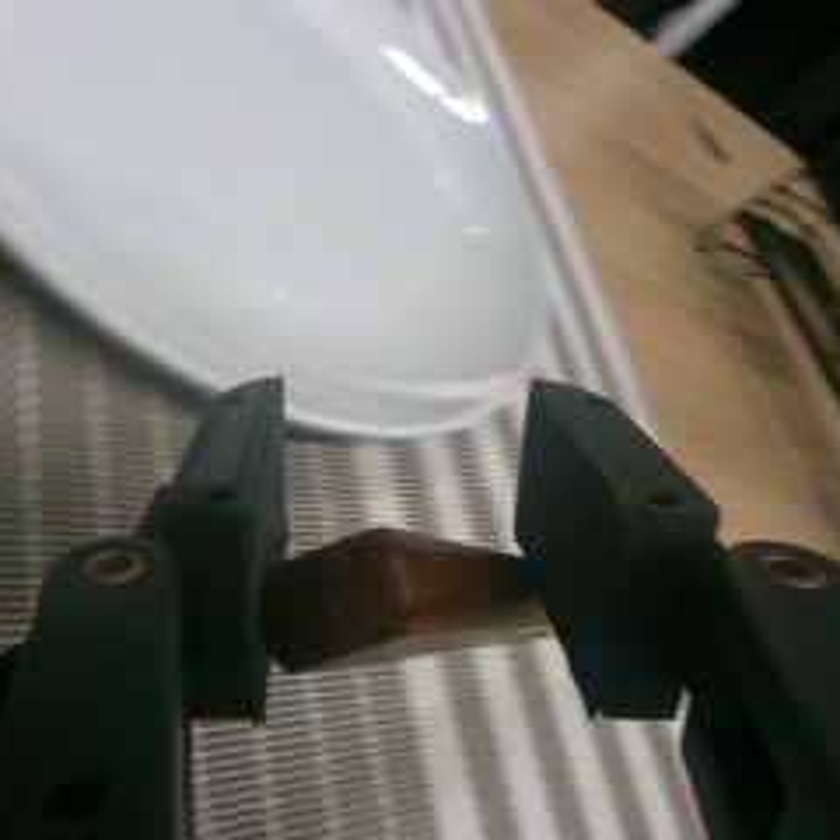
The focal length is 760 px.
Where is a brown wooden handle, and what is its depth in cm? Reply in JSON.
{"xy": [383, 596], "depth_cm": 8.0}
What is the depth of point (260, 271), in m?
0.190
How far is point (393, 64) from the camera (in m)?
0.268
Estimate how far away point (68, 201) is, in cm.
16.1
